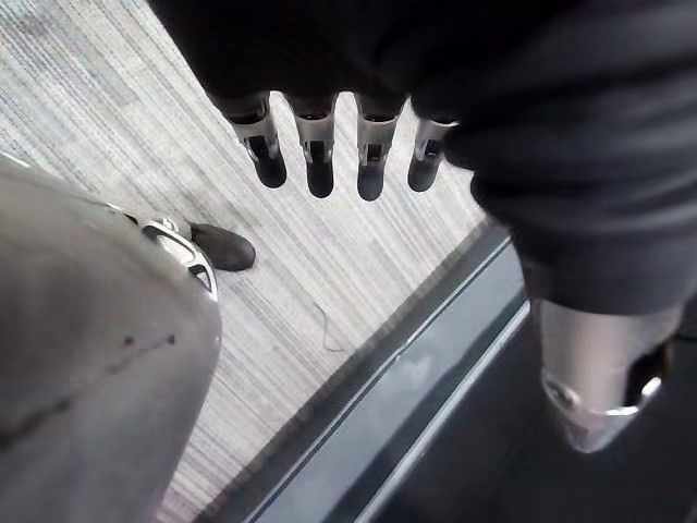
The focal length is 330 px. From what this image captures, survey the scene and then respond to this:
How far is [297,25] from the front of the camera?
63 mm

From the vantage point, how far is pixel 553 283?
0.231 feet

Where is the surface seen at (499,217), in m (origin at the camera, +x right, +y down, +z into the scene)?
(0.030, -0.011, 0.071)

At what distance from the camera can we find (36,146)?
45.1 cm

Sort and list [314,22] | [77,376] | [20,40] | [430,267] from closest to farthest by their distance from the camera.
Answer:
[314,22] → [77,376] → [20,40] → [430,267]

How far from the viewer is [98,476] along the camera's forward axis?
14.4cm

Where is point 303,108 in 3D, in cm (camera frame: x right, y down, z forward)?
(-1.9, -5.5, 11.3)

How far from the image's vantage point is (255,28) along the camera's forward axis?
0.212 feet

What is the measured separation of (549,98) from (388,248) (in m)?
0.622

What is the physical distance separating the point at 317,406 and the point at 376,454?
5.60 inches

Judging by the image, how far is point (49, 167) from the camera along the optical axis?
18.01 inches

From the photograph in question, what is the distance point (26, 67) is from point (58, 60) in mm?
40

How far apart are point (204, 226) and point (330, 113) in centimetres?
46.0

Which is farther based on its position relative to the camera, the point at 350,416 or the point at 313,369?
the point at 313,369

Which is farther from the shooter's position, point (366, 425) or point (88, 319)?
point (366, 425)

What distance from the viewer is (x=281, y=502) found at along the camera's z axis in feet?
1.509

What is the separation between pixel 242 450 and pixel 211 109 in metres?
0.565

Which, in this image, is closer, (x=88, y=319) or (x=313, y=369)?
(x=88, y=319)

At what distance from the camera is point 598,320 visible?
69 mm

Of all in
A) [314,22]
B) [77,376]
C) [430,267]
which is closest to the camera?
[314,22]

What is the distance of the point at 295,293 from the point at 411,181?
1.483 feet

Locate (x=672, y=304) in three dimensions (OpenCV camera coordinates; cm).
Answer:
(6.0, 0.7, 6.3)

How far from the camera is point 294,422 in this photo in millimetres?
594
